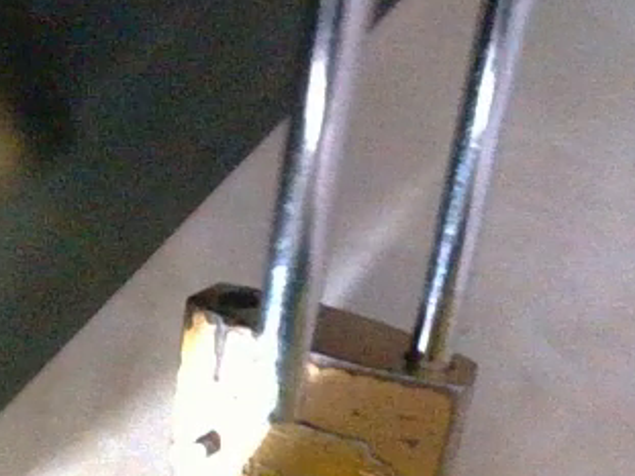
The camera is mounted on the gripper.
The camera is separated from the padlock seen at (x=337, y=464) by 7.5 centimetres.
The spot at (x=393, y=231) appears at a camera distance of 10.0 centimetres.
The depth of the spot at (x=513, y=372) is 9.6 centimetres.
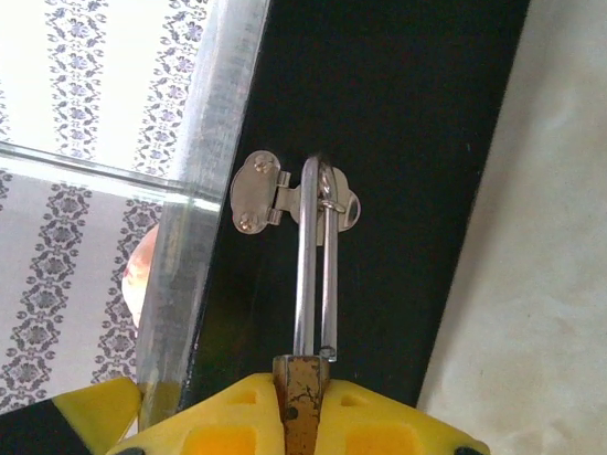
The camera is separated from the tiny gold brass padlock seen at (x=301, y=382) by 8.3 centimetres.
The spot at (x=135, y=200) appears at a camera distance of 85.0 centimetres.
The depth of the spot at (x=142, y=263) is 42.0 centimetres.
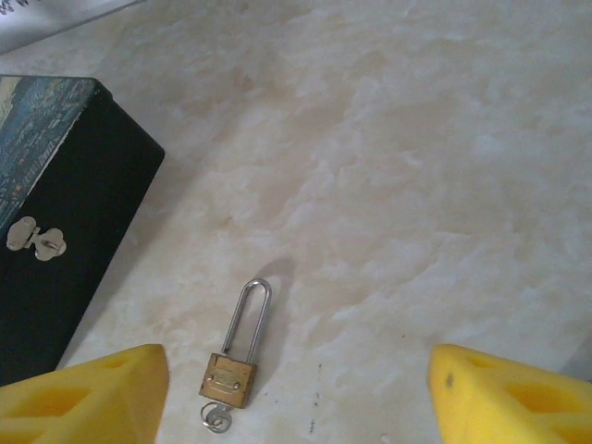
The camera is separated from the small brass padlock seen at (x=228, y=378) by 22.0 centimetres.
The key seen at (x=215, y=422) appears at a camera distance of 22.3 centimetres.
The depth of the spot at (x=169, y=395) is 23.9 centimetres.
